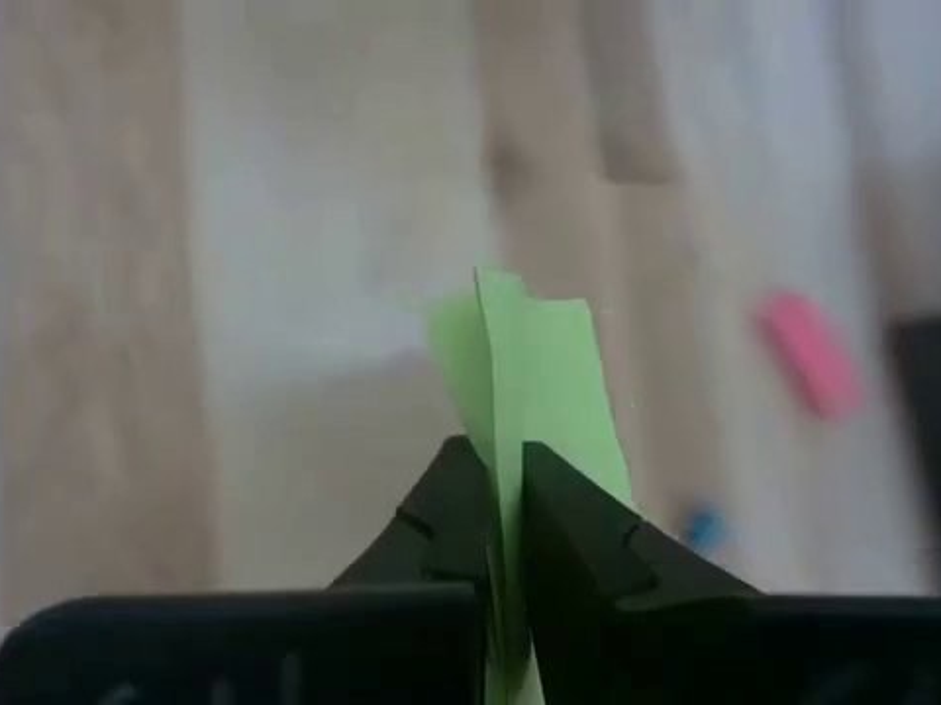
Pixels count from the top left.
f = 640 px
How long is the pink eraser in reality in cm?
5.4
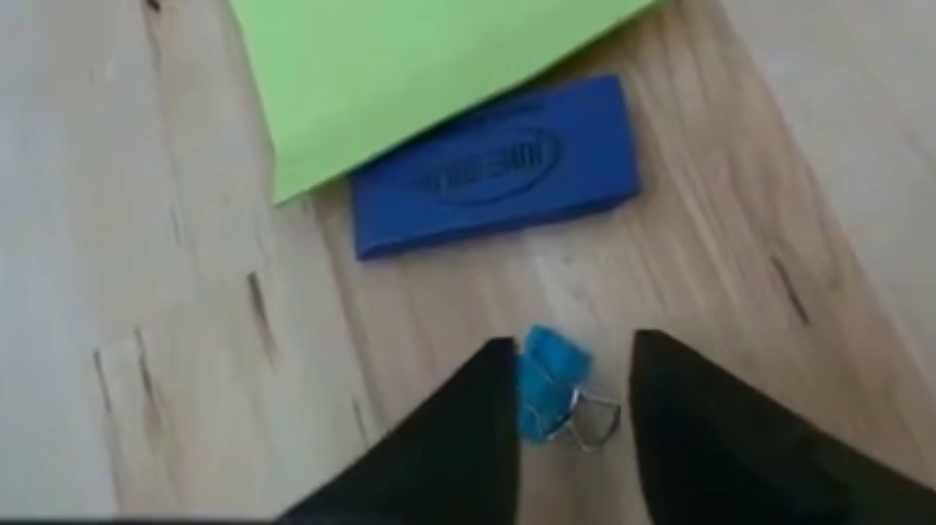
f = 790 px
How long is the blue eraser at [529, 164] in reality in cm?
4.8
